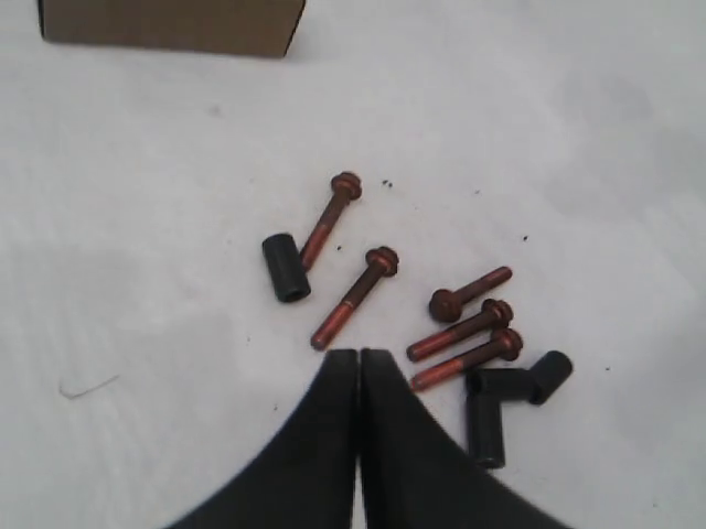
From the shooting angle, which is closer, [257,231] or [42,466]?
[42,466]

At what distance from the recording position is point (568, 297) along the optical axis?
1.208 feet

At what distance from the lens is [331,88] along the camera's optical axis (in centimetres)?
39.0

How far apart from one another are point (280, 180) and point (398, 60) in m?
0.183

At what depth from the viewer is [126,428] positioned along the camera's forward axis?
22.0 cm

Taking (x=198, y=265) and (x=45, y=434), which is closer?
(x=45, y=434)

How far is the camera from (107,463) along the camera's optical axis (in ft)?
0.692

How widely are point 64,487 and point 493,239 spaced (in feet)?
0.913

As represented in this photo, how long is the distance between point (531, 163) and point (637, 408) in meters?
0.195

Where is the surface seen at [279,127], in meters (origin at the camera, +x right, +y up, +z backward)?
(-0.047, 0.073, -0.348)

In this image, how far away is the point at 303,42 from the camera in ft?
1.336

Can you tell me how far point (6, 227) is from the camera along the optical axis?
0.245 meters

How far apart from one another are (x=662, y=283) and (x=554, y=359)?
0.163m

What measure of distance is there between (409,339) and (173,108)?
0.627 ft

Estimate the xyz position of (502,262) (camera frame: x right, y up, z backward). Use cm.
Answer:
(9.9, -1.5, -36.1)

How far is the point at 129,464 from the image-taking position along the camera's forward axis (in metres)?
0.213

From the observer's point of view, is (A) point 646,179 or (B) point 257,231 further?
(A) point 646,179

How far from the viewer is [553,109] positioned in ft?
1.636

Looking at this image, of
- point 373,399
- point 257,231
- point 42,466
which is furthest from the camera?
point 257,231

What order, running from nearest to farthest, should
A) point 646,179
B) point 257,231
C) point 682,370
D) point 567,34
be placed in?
1. point 257,231
2. point 682,370
3. point 646,179
4. point 567,34

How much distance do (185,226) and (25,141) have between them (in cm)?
8.7

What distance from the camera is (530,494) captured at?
27.6cm

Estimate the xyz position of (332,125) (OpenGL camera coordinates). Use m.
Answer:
(-0.014, 0.079, -0.370)
